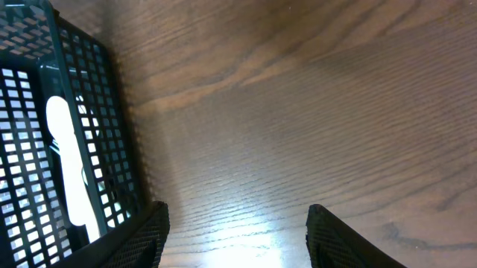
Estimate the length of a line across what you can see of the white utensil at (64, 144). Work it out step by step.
Physical size ≈ 16.0 cm
Edges: (52, 96), (84, 224)
Size in pixels = sqrt((84 - 52)^2 + (224 - 96)^2) = 132 px
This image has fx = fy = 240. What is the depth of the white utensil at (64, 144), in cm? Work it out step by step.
Depth = focal length * physical size / size in pixels = 240 * 16.0 / 132 = 29.1 cm
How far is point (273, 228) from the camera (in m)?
0.264
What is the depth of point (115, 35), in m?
0.288
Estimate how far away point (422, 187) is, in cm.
23.5
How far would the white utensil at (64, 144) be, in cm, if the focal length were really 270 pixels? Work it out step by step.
Depth = focal length * physical size / size in pixels = 270 * 16.0 / 132 = 32.7 cm
